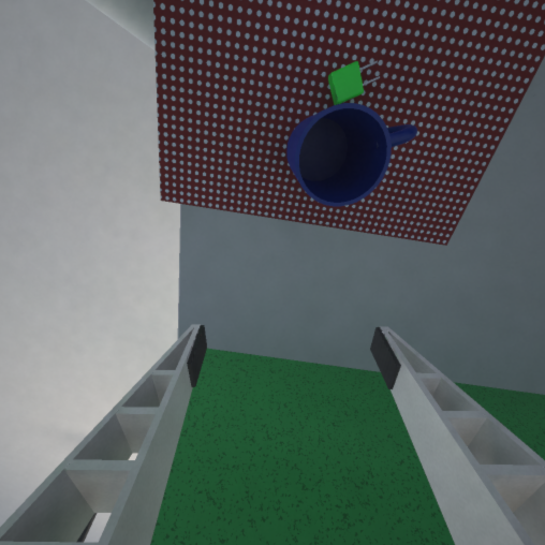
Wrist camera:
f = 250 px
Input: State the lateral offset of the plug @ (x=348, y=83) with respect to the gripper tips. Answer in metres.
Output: 0.065 m to the right, roughly.
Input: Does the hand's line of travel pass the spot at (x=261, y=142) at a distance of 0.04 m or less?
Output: no
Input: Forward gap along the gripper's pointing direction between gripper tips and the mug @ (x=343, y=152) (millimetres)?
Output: Close to 219 mm.
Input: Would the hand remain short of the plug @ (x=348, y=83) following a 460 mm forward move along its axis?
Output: no
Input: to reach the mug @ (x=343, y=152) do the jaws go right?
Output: yes
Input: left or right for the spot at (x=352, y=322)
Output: Going by the photo, right.
